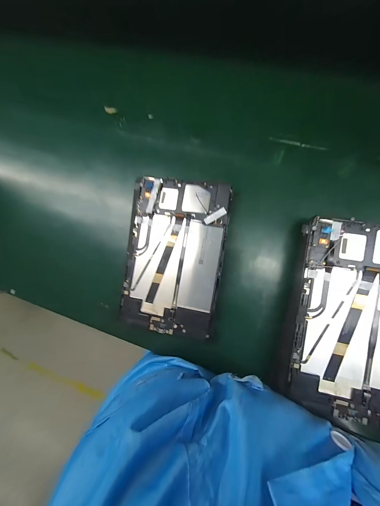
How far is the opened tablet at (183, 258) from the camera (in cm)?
32.2
